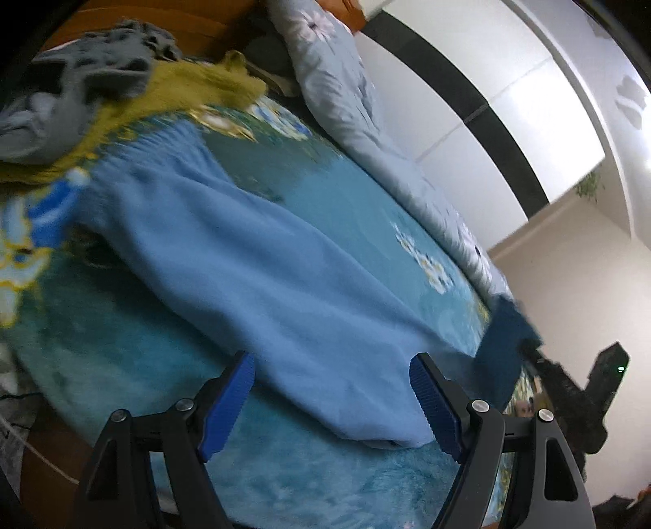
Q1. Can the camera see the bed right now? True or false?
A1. True

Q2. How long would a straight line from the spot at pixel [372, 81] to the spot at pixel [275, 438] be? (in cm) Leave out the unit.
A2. 194.3

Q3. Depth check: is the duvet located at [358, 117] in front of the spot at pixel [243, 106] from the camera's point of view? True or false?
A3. False

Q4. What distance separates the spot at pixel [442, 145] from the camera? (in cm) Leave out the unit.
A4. 149.9

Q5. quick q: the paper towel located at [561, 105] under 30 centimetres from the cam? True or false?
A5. Paper towel not visible

